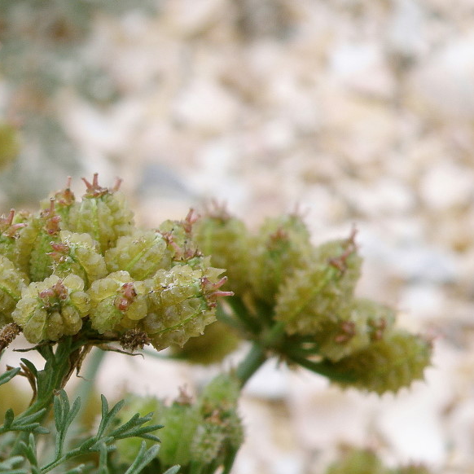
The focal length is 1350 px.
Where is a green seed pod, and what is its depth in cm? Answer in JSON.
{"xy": [385, 363], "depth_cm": 15.5}
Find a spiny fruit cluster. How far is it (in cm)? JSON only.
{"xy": [84, 275], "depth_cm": 12.7}
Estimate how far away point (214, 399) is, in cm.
14.6
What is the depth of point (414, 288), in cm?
30.5
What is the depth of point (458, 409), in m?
0.277
